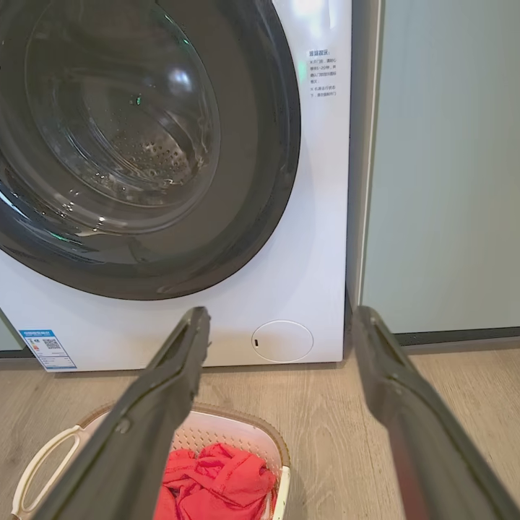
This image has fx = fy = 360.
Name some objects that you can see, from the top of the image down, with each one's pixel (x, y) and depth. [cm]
laundry basket: [204, 425], 48.7 cm
red cloth: [224, 482], 44.8 cm

